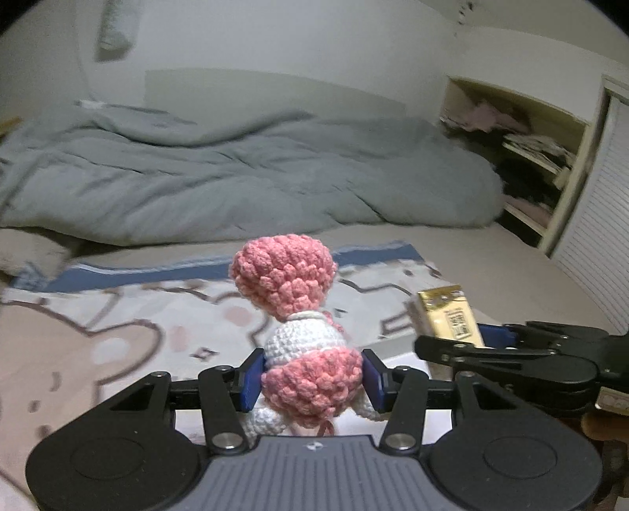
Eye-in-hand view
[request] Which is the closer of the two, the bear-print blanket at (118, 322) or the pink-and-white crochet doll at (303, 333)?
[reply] the pink-and-white crochet doll
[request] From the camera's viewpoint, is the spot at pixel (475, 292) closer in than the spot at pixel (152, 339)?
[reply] no
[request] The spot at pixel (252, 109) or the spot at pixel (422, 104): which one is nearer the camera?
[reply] the spot at pixel (252, 109)
